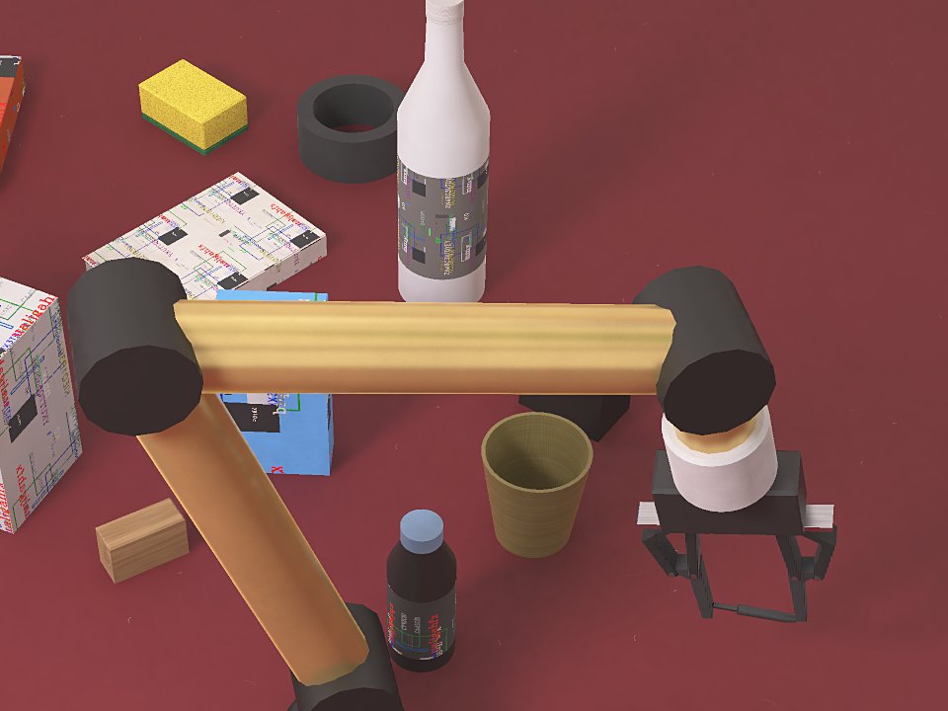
Comparing how far the book located at 223,241 and the block located at 142,540 are from the camera, the nearer is the block.
The range from the camera to the cup located at 535,465 is 5.3ft.
The photo places the bottle located at 421,594 at a depth of 4.8ft.
